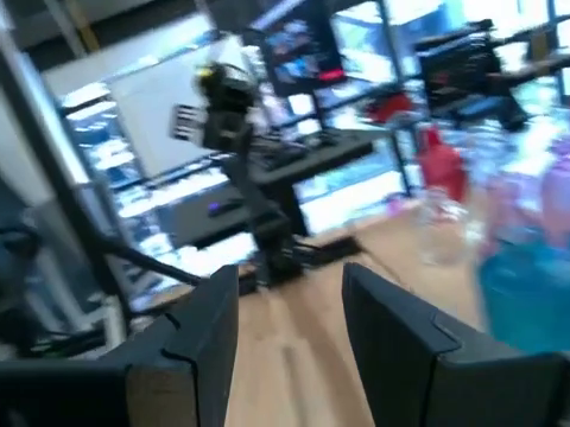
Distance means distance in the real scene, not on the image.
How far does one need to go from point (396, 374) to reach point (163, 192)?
346.1 centimetres

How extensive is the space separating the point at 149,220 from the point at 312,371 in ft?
10.03

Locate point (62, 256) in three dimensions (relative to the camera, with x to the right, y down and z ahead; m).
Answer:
(-1.025, 0.199, 1.695)

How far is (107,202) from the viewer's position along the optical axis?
1.98 m

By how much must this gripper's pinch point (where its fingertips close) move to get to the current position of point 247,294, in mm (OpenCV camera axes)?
(-87, 162, 745)

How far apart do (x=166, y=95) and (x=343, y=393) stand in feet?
10.11

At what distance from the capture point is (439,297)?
402 millimetres

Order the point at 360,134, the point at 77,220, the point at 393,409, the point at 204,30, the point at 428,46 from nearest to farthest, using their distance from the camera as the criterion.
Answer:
the point at 393,409 → the point at 77,220 → the point at 360,134 → the point at 428,46 → the point at 204,30

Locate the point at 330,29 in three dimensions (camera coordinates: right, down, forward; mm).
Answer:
(136, -559, 1178)

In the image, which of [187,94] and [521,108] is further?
[521,108]

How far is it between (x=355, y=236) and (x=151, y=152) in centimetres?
299.8

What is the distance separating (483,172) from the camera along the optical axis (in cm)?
44.3

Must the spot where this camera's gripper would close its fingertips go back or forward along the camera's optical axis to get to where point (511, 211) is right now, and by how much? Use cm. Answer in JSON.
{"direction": "forward", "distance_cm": 22.4}

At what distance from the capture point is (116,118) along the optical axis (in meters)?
3.20

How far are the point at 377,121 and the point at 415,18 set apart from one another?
1.51m

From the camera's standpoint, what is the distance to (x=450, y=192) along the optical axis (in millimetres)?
540

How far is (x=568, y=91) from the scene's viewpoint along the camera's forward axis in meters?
3.01

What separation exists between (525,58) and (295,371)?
2766 millimetres

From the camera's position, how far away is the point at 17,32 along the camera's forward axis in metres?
3.00

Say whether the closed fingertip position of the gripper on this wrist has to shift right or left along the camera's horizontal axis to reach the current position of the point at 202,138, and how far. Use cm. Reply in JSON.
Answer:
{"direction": "left", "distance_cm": 13.3}

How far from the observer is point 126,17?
301.3 centimetres

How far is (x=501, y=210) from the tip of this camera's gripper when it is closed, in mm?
289

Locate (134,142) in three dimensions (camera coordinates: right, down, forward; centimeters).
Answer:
(-129.7, -60.9, 323.2)

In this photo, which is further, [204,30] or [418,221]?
[204,30]

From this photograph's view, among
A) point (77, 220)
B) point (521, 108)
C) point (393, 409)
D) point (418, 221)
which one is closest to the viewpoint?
point (393, 409)

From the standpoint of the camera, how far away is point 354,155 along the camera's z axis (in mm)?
1256

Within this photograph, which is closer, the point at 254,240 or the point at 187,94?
the point at 254,240
